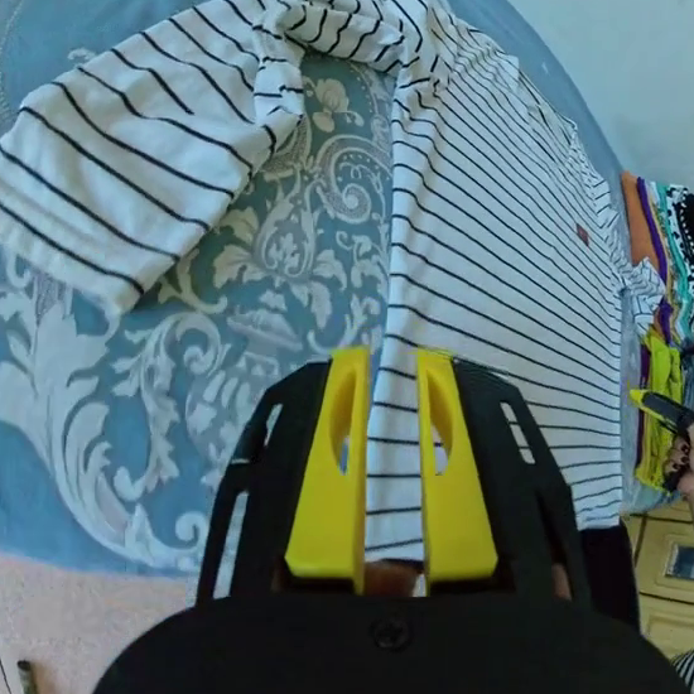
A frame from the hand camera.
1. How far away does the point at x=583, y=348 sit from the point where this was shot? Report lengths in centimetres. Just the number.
59.4
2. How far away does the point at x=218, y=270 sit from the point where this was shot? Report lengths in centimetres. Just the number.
25.8
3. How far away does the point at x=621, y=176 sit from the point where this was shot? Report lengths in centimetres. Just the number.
98.6
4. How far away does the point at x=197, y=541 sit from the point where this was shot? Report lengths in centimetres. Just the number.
22.6
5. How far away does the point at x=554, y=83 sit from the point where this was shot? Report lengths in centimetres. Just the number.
71.5
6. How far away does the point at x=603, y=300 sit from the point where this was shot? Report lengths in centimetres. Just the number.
69.4
